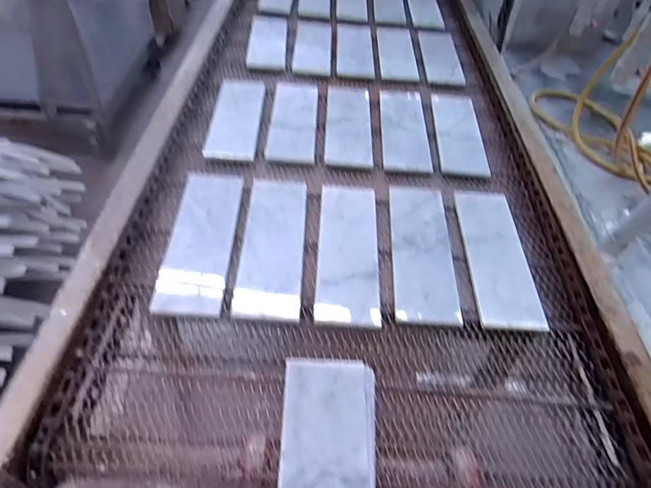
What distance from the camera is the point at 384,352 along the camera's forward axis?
705 mm

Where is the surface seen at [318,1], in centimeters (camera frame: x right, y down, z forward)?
(-2.8, -93.1, 175.1)

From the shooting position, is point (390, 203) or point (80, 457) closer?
point (80, 457)

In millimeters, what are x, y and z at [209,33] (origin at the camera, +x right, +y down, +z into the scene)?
(-374, -676, 1469)

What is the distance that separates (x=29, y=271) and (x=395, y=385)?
1.057 m

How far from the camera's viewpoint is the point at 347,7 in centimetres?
173.5

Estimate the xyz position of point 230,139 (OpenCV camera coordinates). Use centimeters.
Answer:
(-21.5, -23.6, 103.5)

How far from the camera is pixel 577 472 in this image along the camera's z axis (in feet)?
2.011

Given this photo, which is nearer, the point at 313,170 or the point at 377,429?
the point at 377,429

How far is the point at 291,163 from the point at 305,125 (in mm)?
157

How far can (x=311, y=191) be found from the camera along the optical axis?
950 millimetres

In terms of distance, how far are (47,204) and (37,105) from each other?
0.782 metres

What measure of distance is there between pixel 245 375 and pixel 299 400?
0.109 meters

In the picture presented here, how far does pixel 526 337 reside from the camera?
2.422ft

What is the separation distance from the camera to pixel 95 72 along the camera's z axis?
6.540ft

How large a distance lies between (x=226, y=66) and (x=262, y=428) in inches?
40.84

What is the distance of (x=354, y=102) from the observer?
3.993 ft

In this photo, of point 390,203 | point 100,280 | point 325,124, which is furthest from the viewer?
point 325,124

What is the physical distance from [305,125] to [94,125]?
1500 millimetres

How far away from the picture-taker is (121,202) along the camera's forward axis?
34.94 inches

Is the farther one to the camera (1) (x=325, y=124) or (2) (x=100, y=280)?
(1) (x=325, y=124)

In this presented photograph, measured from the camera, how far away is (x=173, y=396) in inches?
25.15

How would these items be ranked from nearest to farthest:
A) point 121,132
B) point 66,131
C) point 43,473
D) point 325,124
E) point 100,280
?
point 43,473, point 100,280, point 325,124, point 66,131, point 121,132
